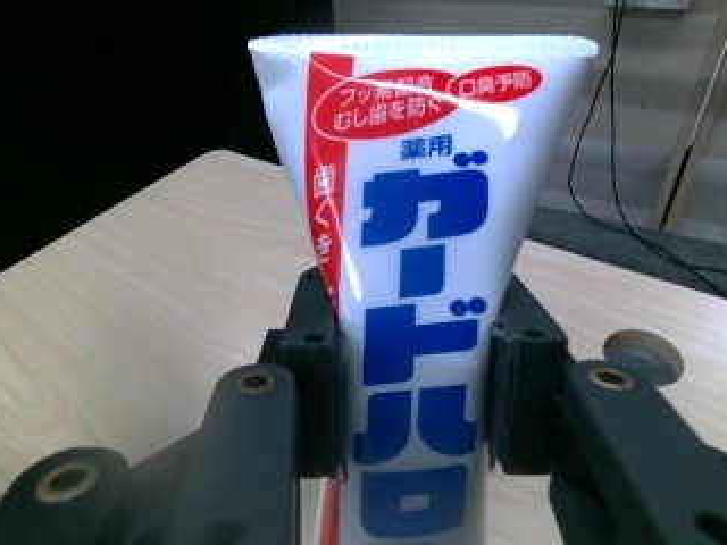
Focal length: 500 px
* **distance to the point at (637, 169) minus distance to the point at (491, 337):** 130.8cm
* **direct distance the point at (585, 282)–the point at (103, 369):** 39.0cm
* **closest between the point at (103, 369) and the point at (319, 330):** the point at (319, 330)
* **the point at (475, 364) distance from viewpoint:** 8.3cm
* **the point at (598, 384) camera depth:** 6.9cm
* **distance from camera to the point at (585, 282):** 39.9cm
